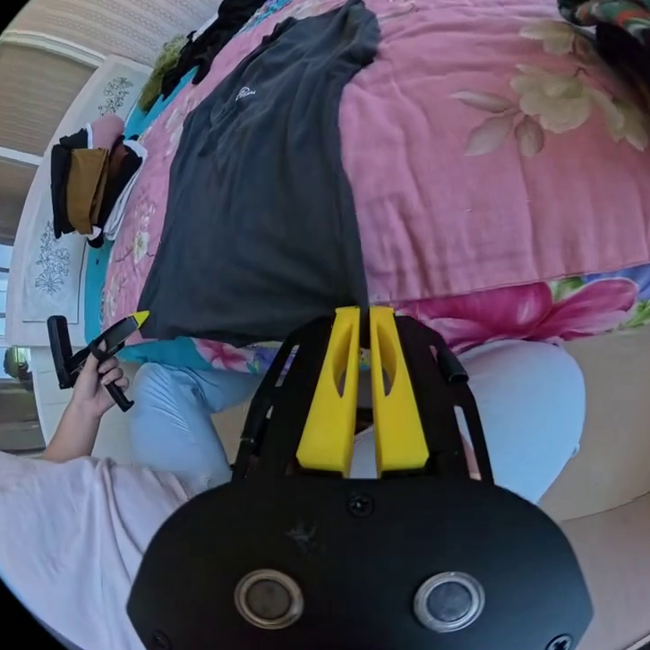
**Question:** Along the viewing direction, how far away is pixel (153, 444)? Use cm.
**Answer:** Approximately 35.4 centimeters.

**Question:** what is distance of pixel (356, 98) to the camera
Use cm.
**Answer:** Approximately 19.0 centimeters.

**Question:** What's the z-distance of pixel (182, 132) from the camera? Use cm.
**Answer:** Approximately 38.8 centimeters.

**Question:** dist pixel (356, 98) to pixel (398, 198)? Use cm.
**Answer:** Approximately 13.7 centimeters.

